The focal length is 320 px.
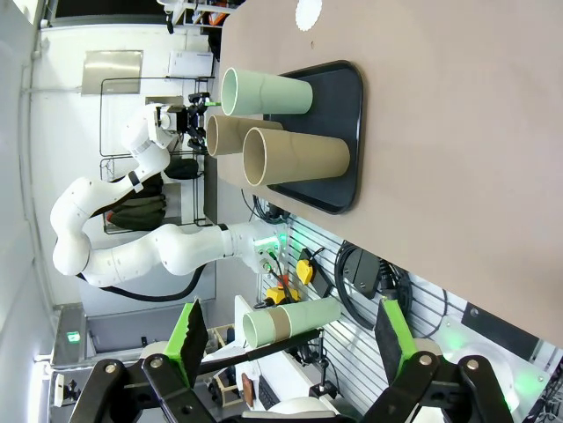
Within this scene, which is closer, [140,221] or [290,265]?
[290,265]

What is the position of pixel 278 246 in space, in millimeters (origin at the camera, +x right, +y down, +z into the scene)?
(-13, 85, 1010)

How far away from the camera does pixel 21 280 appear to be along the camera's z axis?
2.80 meters

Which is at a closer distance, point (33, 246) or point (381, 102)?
point (381, 102)

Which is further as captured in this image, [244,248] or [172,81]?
[172,81]

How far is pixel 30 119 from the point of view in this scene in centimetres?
316.8

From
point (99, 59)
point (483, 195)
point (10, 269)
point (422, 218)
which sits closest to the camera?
point (483, 195)

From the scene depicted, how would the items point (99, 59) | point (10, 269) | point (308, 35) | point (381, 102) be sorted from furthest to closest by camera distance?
point (99, 59) > point (10, 269) > point (308, 35) > point (381, 102)

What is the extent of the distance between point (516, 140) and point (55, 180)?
4731mm

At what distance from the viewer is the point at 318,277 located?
2.843 ft

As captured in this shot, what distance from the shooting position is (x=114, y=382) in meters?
0.09

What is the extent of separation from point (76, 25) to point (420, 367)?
16.411 ft

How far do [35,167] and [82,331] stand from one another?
7.870 ft

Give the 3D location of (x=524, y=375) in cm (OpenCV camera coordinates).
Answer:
(38.8, 24.9, 35.1)

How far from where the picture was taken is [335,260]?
76.7 cm

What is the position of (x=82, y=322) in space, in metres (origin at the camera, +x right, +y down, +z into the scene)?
(-2.941, 1.501, 3.823)

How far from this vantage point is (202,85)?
13.308 ft

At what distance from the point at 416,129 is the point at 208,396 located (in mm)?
3520

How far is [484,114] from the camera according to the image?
0.29m

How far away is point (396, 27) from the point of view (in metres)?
0.38

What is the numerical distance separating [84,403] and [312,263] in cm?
81.8

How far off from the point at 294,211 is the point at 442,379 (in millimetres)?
603

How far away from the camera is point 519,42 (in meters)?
0.23
